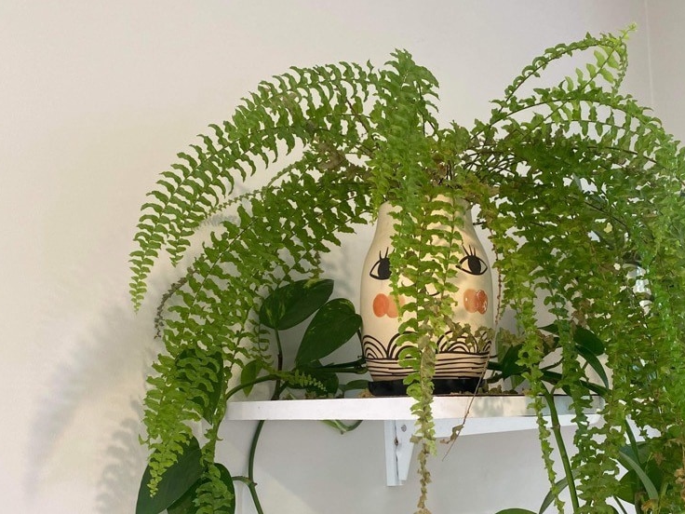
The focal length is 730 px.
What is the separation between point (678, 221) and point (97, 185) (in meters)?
0.64

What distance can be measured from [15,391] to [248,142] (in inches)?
14.1

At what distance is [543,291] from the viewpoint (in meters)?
1.45

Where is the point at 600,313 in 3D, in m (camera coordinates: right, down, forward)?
(0.28, 0.06, 0.77)

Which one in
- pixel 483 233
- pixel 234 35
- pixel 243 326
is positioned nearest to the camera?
pixel 243 326

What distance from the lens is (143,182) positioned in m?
0.91

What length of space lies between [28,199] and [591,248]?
2.02 feet

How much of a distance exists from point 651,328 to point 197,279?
529 millimetres

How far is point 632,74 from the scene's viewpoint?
6.67ft

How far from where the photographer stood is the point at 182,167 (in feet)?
2.43

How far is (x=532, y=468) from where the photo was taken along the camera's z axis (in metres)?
1.42

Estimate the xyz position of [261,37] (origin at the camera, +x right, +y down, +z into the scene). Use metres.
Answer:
(-0.12, -0.33, 1.09)

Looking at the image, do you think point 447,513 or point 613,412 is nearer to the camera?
point 613,412

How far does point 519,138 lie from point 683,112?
1.49 meters

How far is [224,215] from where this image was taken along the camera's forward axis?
3.27ft

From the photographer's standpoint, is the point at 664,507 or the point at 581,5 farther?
the point at 581,5

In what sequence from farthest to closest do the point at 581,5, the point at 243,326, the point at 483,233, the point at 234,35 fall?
1. the point at 581,5
2. the point at 483,233
3. the point at 234,35
4. the point at 243,326

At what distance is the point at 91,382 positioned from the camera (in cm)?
83

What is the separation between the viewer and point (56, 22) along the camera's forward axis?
0.87 metres

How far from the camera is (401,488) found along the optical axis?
1139mm

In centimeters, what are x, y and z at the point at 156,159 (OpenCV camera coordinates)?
(-24, -12, 93)

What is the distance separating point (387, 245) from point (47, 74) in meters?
0.44

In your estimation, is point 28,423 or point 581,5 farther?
point 581,5
